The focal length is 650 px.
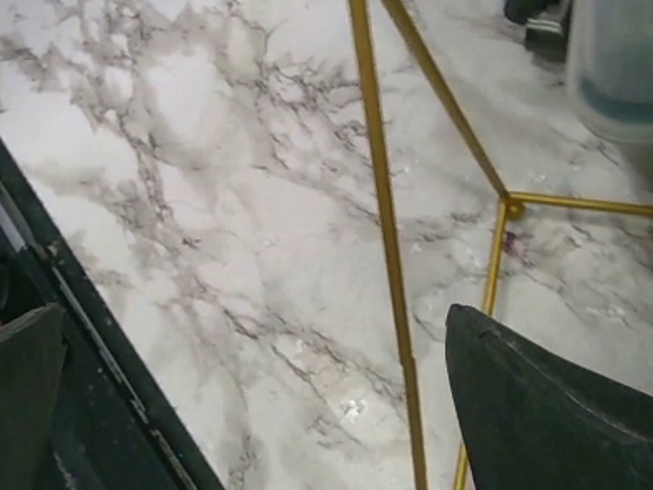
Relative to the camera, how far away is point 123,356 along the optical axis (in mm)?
427

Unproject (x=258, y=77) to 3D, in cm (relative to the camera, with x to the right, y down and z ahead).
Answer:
(-4.6, -11.2, 43.2)

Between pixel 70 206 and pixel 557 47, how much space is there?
0.35 meters

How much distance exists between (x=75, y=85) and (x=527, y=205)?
0.37 meters

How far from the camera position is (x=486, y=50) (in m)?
0.37

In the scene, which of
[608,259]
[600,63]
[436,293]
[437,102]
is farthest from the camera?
[437,102]

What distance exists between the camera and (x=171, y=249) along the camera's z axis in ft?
1.41

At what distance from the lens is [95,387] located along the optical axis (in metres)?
0.43

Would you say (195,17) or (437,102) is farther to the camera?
(195,17)

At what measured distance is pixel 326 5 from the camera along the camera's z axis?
42.2cm

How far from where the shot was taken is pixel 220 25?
45.9 cm

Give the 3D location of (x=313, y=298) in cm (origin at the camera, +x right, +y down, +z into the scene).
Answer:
(-0.8, 3.0, 37.5)

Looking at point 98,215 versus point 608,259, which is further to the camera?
point 98,215

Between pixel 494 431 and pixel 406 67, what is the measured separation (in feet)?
0.99

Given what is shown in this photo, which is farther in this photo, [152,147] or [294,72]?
[152,147]

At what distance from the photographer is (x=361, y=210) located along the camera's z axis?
376 mm

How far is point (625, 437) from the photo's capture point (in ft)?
0.25

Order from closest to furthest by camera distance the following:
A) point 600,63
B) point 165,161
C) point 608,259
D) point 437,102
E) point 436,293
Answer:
point 600,63 < point 608,259 < point 436,293 < point 437,102 < point 165,161

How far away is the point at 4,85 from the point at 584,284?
0.50m

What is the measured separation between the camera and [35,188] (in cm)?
50.3

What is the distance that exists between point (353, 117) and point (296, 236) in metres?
0.08

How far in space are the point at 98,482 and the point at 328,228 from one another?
219 mm

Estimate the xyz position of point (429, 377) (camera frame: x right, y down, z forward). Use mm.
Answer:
(52, 67, 336)
